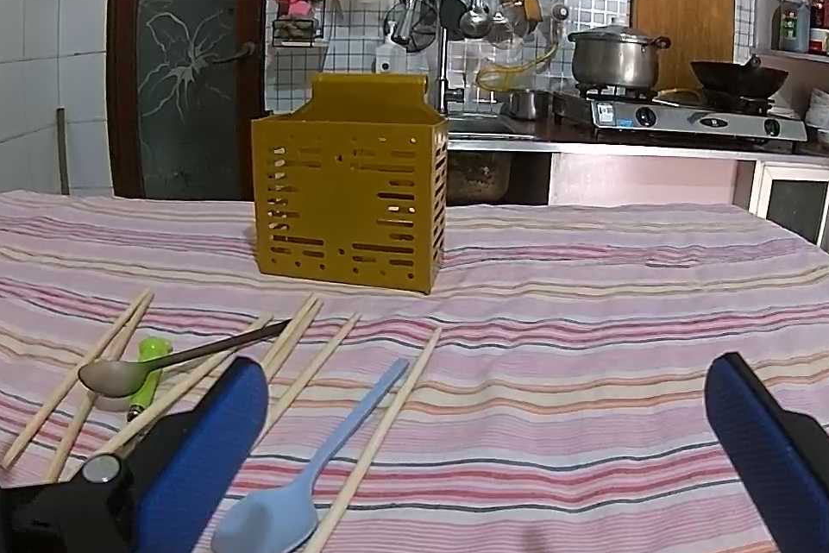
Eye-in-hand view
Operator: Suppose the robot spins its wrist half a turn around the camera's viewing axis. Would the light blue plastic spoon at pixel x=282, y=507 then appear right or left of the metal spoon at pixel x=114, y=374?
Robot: left
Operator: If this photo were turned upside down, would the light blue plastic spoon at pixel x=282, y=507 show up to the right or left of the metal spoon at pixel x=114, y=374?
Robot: left
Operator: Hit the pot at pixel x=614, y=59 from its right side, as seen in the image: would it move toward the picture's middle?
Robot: yes
